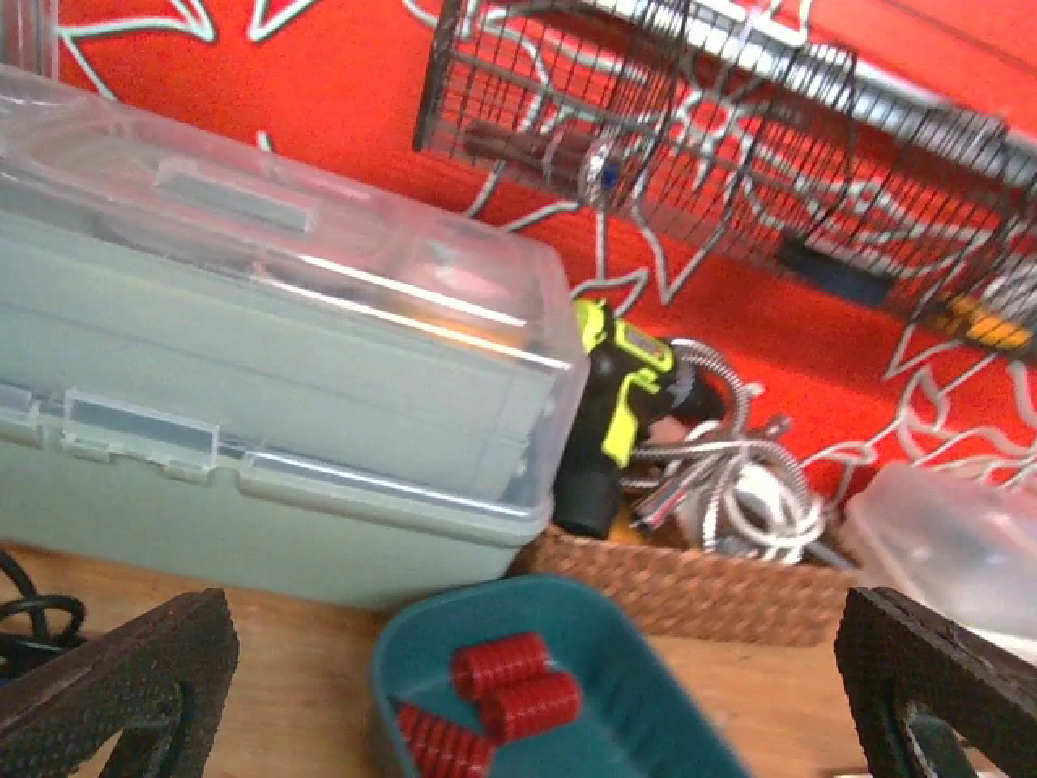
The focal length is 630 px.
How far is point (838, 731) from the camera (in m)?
0.452
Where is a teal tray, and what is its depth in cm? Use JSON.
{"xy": [639, 728], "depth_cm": 35.5}
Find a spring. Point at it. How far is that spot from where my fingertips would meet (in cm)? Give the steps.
Where the fingertips would meet: at (534, 619), depth ≈ 9.5 cm
Spring: at (516, 657), depth ≈ 37.5 cm
Forward = object depth − fingertip depth = 37.5 − 9.5 = 28.0 cm
Right of the fingertips ≈ -0.9 cm
Down from the fingertips ≈ 12.1 cm
Distance = √(forward² + right² + down²) = √(28.0² + (-0.9)² + 12.1²) = 30.5 cm
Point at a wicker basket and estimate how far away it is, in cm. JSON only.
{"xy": [674, 592], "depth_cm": 43.6}
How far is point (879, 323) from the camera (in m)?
0.574
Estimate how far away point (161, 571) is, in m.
0.369
